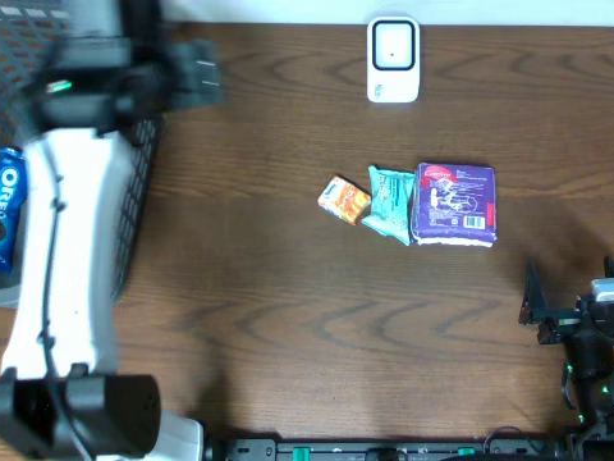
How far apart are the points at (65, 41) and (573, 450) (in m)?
0.650
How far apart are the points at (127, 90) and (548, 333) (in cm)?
53.3
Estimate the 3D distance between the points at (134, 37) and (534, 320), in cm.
54.2
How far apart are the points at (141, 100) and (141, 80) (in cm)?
1.8
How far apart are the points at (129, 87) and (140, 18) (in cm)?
9.5
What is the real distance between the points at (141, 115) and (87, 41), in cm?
7.7
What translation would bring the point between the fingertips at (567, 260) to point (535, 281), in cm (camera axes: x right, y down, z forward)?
-5.1, 2.4, -3.0
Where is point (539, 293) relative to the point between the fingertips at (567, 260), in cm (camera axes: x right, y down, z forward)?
-5.1, 3.8, -4.6
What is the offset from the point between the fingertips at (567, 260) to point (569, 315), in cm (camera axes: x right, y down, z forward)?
-2.1, 6.2, -6.6
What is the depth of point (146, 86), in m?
0.510
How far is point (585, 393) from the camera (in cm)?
67.3
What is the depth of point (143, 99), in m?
0.503
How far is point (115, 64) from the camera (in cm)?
50.1
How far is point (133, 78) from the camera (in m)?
0.486
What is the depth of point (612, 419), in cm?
61.6
